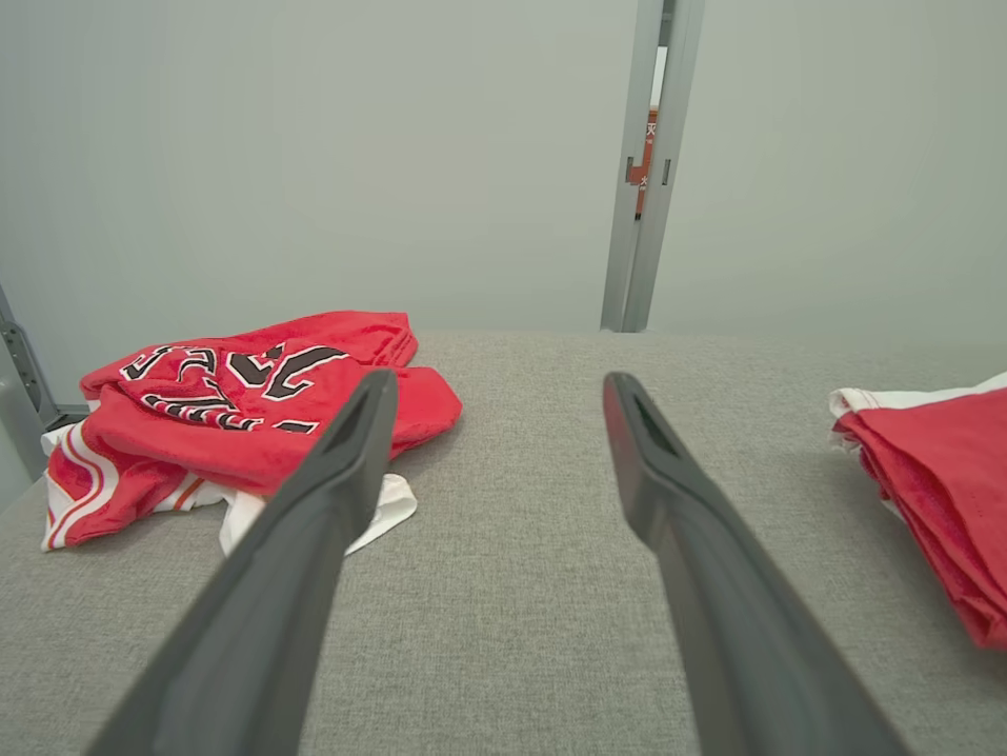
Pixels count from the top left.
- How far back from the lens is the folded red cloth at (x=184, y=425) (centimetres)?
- 29.1 centimeters
